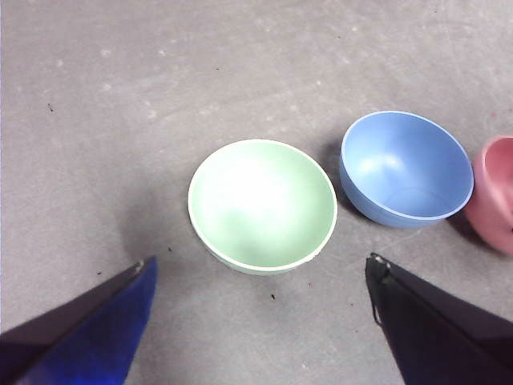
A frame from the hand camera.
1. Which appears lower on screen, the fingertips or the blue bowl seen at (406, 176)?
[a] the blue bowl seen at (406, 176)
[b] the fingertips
[b]
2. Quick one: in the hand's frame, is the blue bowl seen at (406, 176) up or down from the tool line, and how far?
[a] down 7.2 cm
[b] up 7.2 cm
[a]
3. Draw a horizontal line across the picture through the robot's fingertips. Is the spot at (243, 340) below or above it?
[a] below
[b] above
[a]
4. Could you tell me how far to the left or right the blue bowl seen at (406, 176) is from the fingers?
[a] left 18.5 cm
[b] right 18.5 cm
[b]
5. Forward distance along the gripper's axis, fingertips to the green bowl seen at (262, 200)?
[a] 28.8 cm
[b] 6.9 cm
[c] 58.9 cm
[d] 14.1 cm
[a]
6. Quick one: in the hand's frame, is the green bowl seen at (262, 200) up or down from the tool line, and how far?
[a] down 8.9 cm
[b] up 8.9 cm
[a]
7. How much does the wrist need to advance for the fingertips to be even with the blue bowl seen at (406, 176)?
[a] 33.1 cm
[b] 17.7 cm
[a]
